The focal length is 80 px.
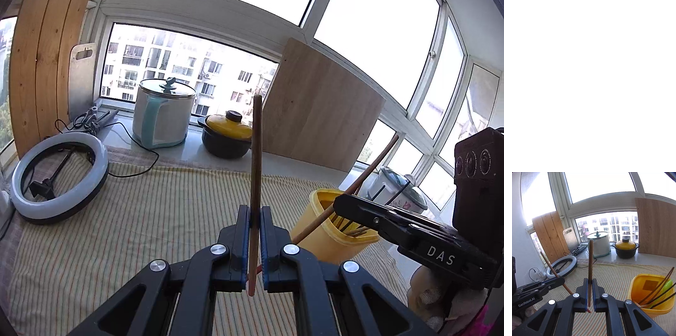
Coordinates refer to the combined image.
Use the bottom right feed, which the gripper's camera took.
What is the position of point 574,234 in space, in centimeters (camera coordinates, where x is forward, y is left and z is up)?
(80.7, 20.7, 21.1)

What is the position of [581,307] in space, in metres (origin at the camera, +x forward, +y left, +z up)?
(0.060, 0.011, -0.051)

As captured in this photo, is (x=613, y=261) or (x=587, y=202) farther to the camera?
(x=587, y=202)

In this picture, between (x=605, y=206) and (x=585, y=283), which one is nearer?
(x=585, y=283)

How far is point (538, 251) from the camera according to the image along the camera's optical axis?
503 millimetres

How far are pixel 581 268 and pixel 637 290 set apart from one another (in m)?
0.369

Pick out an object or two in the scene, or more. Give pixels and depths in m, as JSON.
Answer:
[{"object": "holder", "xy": [638, 295], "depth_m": 0.230}]

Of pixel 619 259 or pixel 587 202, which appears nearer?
pixel 619 259

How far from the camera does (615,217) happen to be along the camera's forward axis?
0.598 m

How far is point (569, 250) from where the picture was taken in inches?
30.07

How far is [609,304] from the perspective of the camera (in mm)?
62

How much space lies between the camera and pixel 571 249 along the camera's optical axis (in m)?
0.785

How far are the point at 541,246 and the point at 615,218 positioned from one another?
66.3 centimetres

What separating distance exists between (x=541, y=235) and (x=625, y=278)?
63.7 cm

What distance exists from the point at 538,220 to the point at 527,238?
0.166 m

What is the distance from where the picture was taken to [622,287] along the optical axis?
0.320 metres

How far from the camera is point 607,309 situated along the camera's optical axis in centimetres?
5.9

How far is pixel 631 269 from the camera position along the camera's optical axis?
402 millimetres
